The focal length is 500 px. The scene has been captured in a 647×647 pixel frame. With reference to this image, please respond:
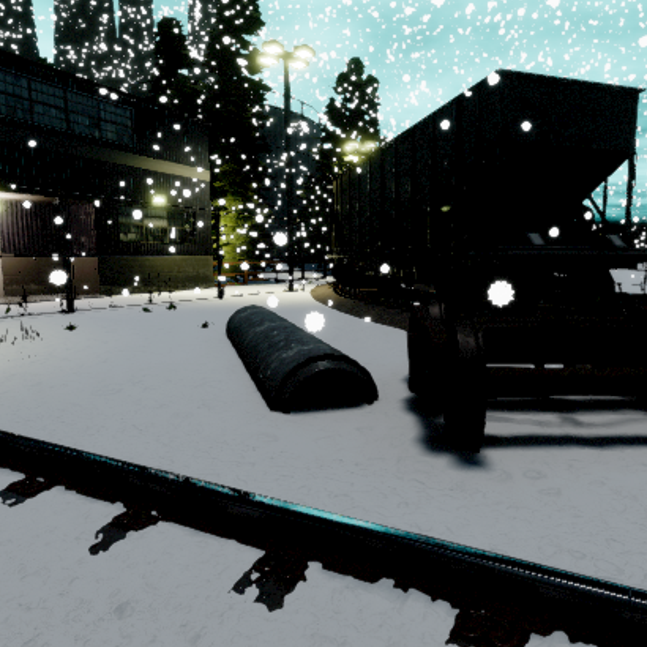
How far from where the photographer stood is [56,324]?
1173 cm

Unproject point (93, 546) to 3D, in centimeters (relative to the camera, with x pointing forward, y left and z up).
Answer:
(238, 100, -99)

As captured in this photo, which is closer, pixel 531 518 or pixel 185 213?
pixel 531 518

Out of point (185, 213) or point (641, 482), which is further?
point (185, 213)

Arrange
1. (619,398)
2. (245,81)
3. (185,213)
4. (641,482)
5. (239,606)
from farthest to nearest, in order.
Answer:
(245,81) > (185,213) > (619,398) > (641,482) > (239,606)

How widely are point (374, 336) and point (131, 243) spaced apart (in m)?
15.2

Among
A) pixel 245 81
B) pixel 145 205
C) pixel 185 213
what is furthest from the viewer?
pixel 245 81

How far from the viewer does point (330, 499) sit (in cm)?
270

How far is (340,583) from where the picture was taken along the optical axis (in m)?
1.97

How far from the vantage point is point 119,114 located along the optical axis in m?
20.7

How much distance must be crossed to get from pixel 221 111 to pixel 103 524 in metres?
36.8

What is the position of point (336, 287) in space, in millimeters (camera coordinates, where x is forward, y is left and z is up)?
(21758, -681, 1525)

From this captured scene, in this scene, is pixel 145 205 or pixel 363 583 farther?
pixel 145 205

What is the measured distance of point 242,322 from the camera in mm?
8431

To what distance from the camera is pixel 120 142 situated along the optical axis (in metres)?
20.8

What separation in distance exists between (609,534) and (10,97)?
20517 mm

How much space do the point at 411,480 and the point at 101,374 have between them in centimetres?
470

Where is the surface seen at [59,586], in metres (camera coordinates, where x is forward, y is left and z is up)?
(2.12, 1.02, -1.03)

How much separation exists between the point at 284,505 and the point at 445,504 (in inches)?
38.2

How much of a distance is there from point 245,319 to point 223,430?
4.34 meters

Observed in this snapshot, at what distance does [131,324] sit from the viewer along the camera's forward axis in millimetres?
11533

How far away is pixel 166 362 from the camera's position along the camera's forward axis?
7193mm

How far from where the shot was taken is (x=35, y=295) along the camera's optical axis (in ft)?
66.1
